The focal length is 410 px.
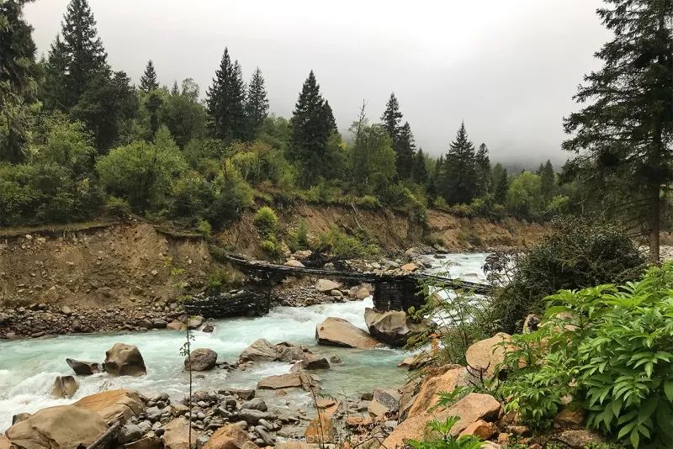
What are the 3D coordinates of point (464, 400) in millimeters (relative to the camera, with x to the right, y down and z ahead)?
(1440, 1978, 4590)

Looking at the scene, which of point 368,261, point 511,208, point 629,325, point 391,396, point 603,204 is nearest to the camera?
point 629,325

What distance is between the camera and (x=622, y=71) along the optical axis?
50.4 ft

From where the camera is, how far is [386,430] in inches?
268

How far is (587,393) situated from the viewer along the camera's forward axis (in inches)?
136

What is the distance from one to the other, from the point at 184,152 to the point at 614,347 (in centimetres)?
4128

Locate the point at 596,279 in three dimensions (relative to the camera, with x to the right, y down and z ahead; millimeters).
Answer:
(4901, 1041, 7723)

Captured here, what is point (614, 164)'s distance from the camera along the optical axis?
50.7ft

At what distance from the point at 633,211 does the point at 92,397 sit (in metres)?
19.0

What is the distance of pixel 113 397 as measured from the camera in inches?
380

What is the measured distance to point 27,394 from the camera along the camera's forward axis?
11.1m

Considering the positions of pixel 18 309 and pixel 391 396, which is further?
pixel 18 309

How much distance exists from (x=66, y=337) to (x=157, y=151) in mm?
14504

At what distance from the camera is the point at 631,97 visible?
49.2 ft

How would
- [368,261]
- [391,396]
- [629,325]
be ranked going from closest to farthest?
[629,325] < [391,396] < [368,261]

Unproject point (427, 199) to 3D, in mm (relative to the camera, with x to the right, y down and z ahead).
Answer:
(14537, -3952, 65125)

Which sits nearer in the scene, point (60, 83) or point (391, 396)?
point (391, 396)

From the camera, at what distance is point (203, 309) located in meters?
21.2

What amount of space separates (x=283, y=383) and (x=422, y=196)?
54.9 meters

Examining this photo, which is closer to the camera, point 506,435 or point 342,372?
point 506,435

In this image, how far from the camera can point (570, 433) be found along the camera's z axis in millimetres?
3574

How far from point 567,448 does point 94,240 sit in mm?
23998

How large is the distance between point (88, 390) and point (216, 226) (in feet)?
58.9
